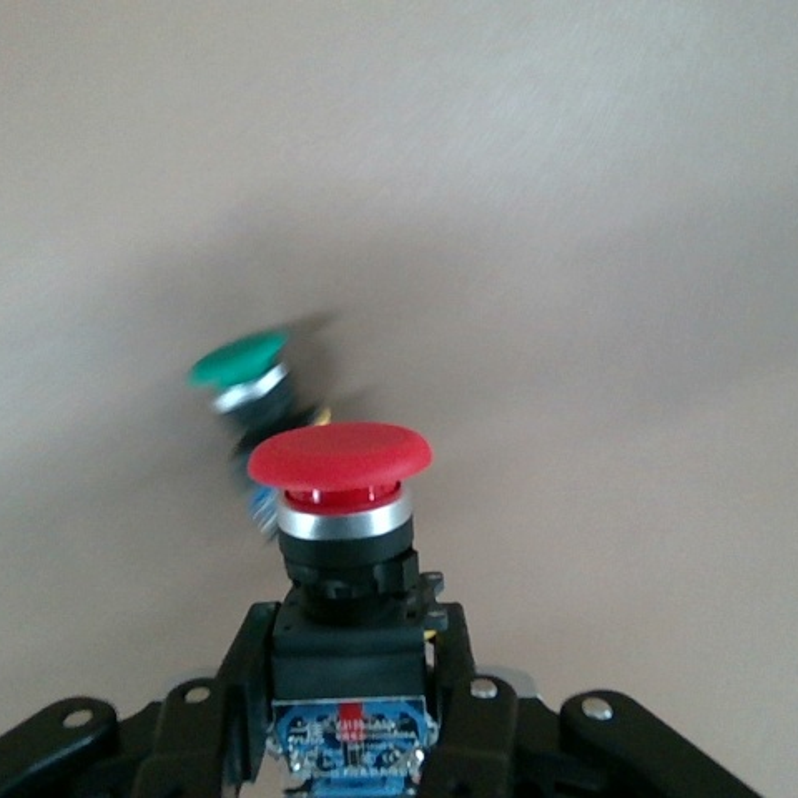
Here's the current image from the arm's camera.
Question: does moving the green-capped button at pixel x=240, y=361 to the red button at pixel x=348, y=466 mean bringing it closer to the camera or farther from the camera?
Answer: Closer

Question: With the wrist camera held in place, toward which side should the green-capped button at pixel x=240, y=361 be moved to centre it horizontally in the image?
Answer: Right

